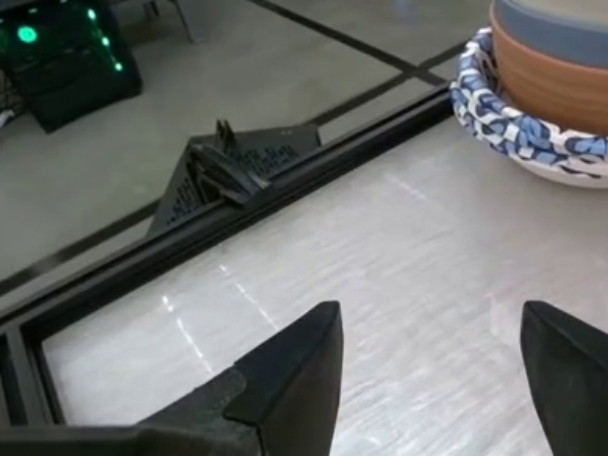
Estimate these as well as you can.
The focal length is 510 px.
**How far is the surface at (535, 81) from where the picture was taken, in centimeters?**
Somewhere near 26.3cm.

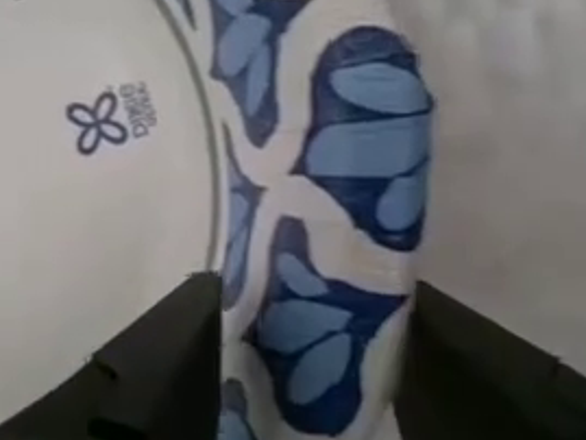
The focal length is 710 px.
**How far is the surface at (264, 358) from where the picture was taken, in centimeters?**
Somewhere near 10.3cm.

